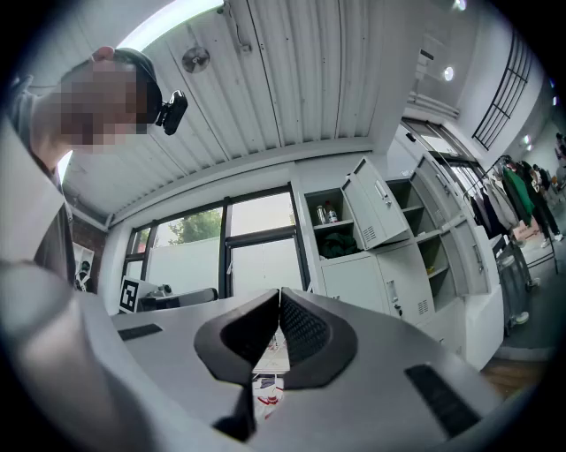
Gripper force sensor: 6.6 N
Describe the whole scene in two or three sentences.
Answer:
A wide-angle camera looks past a pair of dark gripper jaws into a bright room with a white corrugated ceiling and dark-framed windows. Pale lockers, some of them open, stand beyond the gripper, and clothes hang on a rack at the right. A person with a blurred face leans in from the left.
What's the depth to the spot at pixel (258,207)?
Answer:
About 6.0 feet.
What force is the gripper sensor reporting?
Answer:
The gripper force sensor reports 6.6 N.
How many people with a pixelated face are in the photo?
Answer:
There is one person with a pixelated face.
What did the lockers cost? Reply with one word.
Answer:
Unknown
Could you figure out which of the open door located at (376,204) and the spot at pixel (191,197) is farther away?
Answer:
the spot at pixel (191,197)
